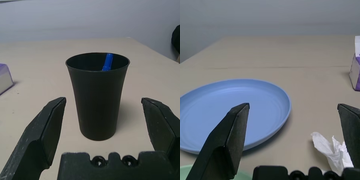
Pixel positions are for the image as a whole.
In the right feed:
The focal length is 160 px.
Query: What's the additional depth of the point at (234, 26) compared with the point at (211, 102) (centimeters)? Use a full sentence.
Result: Taking the point at (211, 102) as the reference, the point at (234, 26) is farther away by 99.8 cm.
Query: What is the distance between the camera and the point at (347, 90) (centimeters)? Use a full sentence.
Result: The point at (347, 90) sits 32.7 cm from the camera.
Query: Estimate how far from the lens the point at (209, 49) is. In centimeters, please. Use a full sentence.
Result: The depth of the point at (209, 49) is 71.9 cm.
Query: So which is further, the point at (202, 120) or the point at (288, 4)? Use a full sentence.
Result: Looking at the point at (202, 120) and the point at (288, 4), the one further back is the point at (288, 4).
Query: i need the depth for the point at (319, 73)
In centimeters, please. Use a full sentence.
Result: From where the picture was taken, the point at (319, 73) is about 41.2 cm away.
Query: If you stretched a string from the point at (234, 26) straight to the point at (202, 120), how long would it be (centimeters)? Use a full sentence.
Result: As the crow flies, the point at (234, 26) to the point at (202, 120) is 120.0 cm.
